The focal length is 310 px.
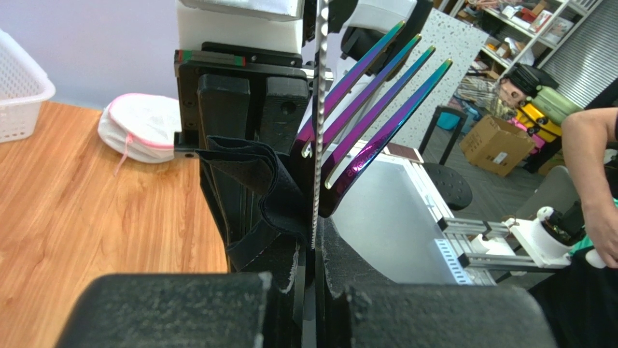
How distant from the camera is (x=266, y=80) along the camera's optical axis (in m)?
0.152

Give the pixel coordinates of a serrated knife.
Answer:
(317, 130)

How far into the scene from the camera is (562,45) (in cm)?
373.6

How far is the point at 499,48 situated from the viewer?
3.992 metres

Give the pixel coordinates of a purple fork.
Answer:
(372, 118)

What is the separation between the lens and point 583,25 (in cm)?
357.9

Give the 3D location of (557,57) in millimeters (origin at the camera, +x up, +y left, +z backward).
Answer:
(1450, -2967, -3769)

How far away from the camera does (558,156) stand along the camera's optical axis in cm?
366.8

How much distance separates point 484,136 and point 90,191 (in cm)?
350.0

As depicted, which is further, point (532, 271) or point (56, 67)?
point (532, 271)

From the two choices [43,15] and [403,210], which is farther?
[403,210]

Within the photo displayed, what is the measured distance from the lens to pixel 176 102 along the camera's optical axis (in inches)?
25.40

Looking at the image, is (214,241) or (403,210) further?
(403,210)

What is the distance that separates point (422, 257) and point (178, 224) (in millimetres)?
522

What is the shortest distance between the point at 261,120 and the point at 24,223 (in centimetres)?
48.8

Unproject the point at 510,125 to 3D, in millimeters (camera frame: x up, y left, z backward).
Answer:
(542, -2064, -3263)

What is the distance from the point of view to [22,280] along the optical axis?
0.396m

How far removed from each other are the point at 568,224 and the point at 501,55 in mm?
3956

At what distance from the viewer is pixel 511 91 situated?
148.03 inches
